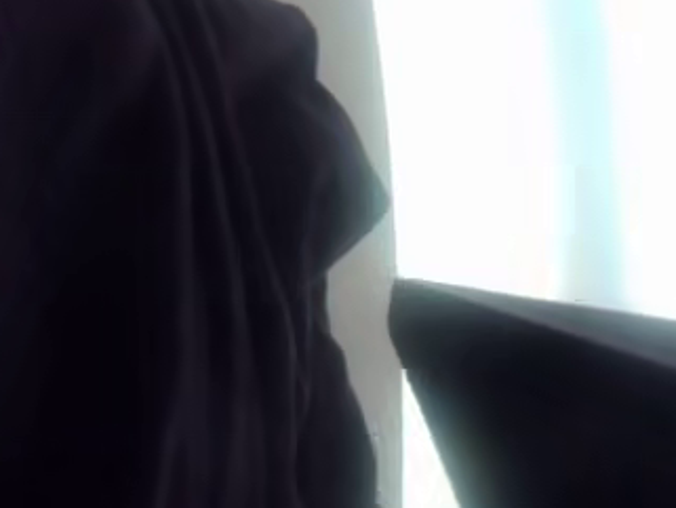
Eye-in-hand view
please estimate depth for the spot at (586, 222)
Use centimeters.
58
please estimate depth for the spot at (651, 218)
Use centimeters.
57
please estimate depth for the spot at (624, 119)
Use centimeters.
56
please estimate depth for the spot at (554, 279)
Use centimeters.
59
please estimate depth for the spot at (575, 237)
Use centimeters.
58
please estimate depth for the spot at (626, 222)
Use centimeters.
57
